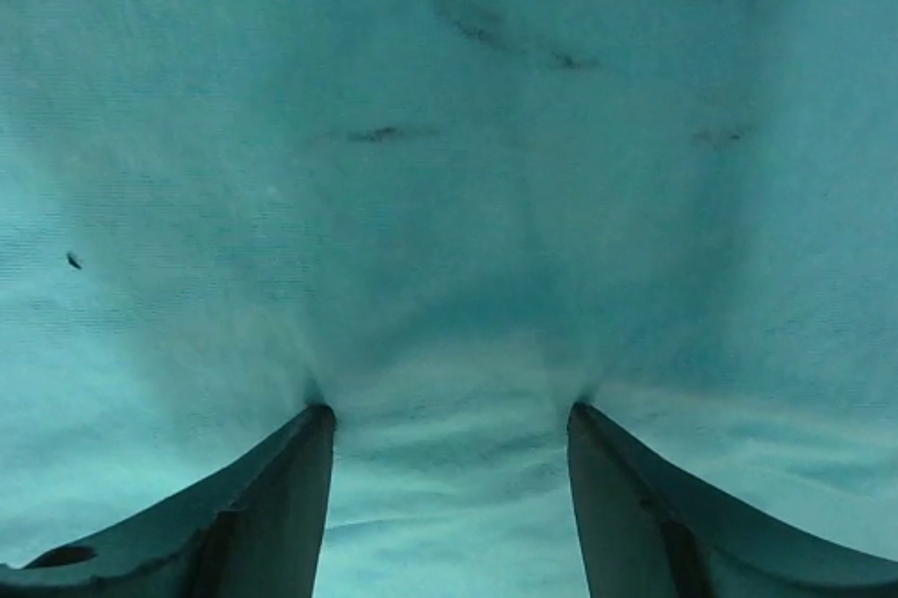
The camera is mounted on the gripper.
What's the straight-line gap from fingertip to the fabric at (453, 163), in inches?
Approx. 2.3 inches.
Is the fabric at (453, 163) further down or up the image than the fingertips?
Up.
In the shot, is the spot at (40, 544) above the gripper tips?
No.
